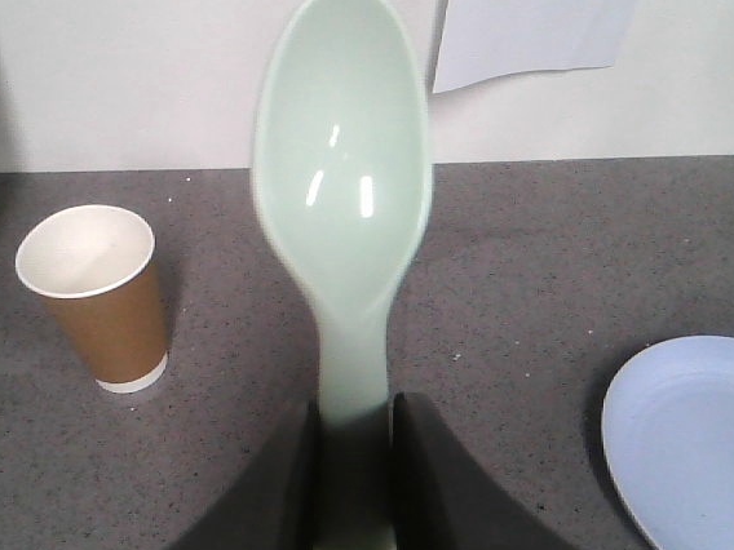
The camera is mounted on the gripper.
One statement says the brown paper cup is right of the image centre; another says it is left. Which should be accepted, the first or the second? the second
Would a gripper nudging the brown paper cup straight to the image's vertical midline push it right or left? right
